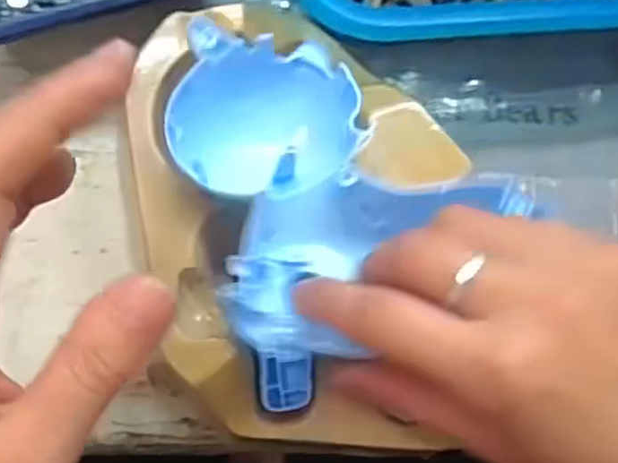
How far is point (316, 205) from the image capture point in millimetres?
283

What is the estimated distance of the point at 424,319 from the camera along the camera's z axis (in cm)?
21.5

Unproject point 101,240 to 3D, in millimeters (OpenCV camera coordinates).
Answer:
(-95, 5, 317)

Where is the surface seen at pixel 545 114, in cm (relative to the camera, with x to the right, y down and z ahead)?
(11.4, -5.5, 37.6)

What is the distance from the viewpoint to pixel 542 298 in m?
0.208

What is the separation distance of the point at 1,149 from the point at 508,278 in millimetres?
142

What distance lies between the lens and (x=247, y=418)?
0.913 ft

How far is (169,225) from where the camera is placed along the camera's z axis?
0.902 feet

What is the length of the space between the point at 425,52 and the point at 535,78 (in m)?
0.059

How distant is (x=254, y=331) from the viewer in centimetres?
25.5

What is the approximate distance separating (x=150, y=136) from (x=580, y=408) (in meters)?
0.179

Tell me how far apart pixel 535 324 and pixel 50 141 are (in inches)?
5.41

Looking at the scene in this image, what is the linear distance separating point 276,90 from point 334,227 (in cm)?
6.1

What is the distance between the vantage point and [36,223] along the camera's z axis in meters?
0.312

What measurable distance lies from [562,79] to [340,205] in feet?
0.535

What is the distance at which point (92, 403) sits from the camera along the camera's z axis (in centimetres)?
17.2

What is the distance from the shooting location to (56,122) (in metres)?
0.166

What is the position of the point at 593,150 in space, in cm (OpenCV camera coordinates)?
(13.8, -3.7, 37.7)
